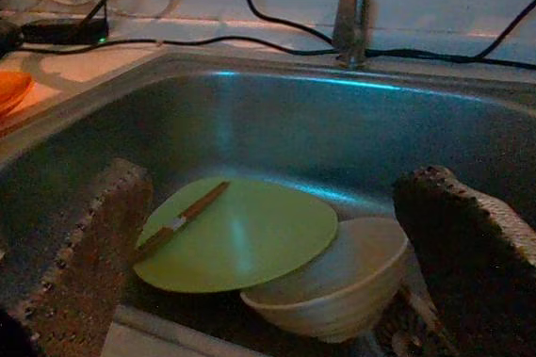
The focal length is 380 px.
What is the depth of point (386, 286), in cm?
29.3
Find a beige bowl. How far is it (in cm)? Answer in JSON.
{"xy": [331, 299], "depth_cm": 28.2}
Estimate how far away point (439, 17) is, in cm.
46.3
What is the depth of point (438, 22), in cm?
46.6
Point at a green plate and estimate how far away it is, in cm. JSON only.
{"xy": [264, 228], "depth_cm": 44.0}
